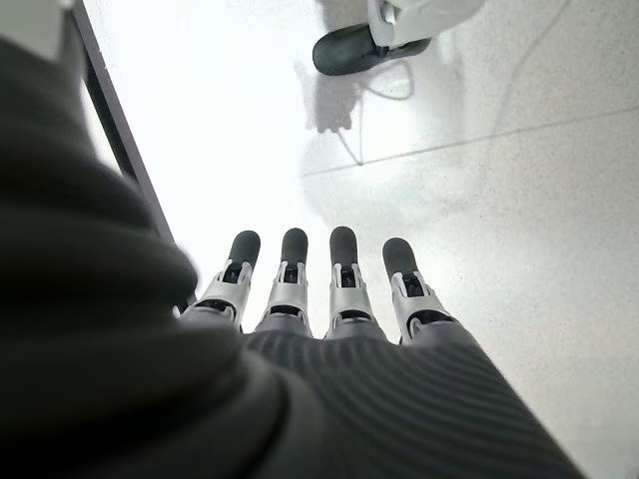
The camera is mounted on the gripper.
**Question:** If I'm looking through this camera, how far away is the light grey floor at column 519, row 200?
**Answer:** 0.484m

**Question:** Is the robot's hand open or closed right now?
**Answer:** The hand is open, with its fingers extended.

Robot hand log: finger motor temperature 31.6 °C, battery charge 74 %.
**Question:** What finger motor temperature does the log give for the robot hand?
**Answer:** 31.6 °C

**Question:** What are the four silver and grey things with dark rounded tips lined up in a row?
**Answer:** They are the fingers of a robotic hand.

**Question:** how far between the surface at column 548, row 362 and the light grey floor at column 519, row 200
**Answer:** 0.359m

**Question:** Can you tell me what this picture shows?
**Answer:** A robotic hand with dark-tipped fingers is stretched out over a pale, shiny speckled surface, with a dark ribbed shape filling the left side.

